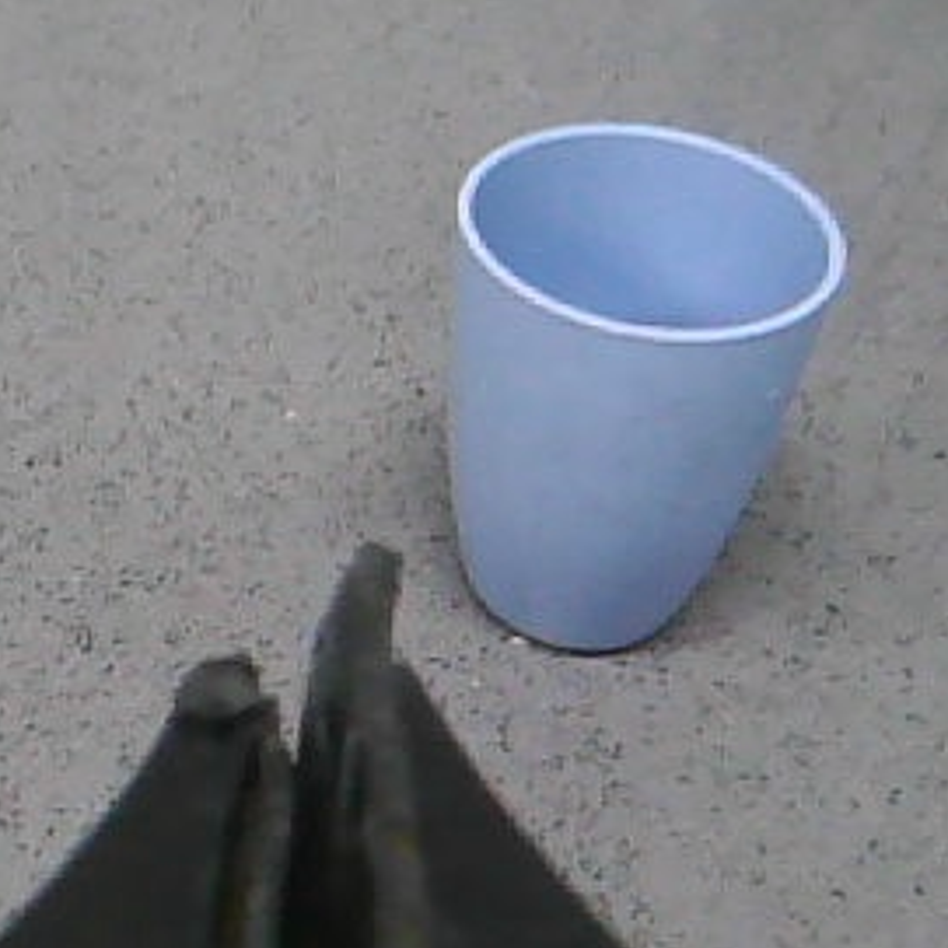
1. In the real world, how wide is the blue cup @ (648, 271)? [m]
0.070 m
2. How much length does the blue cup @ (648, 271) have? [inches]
4.6 in
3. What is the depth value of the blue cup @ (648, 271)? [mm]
402 mm
